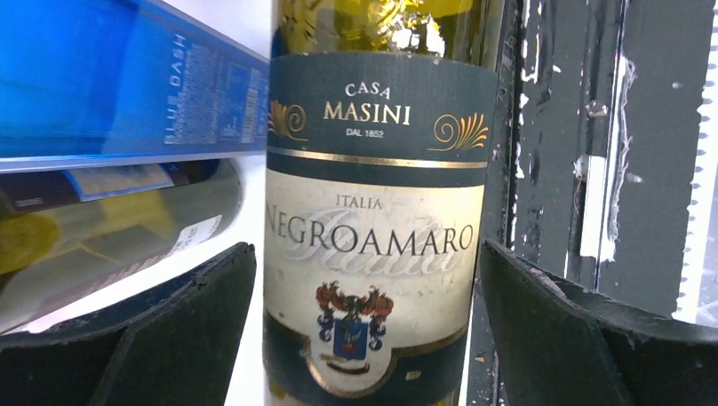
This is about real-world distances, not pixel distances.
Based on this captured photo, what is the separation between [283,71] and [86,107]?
0.205 ft

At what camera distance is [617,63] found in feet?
0.793

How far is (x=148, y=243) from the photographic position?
0.649 ft

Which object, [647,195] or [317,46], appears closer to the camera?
[317,46]

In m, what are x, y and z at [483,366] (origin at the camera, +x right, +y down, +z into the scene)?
(0.095, 0.125, 0.289)

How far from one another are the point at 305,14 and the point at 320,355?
0.092 metres

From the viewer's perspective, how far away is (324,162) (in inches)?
3.89

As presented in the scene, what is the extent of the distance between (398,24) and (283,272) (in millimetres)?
72

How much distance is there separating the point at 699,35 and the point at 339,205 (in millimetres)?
277

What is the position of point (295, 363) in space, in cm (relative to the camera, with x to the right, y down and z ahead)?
(-1.8, 4.7, 11.2)

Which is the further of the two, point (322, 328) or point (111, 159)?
point (111, 159)

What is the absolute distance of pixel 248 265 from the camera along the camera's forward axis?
139 millimetres

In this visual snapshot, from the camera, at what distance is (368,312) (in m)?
0.102

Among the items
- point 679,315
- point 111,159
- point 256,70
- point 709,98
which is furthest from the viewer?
point 679,315

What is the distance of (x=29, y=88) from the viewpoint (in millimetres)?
101

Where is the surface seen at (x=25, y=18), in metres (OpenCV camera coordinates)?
(-0.083, -0.046, 0.097)

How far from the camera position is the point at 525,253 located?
27.2cm

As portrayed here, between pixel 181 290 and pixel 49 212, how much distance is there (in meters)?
0.088

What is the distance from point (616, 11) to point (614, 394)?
0.858 feet

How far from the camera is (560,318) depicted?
3.30 inches

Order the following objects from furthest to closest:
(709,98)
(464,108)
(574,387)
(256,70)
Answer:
(709,98) → (256,70) → (464,108) → (574,387)

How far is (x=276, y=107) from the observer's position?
108 mm
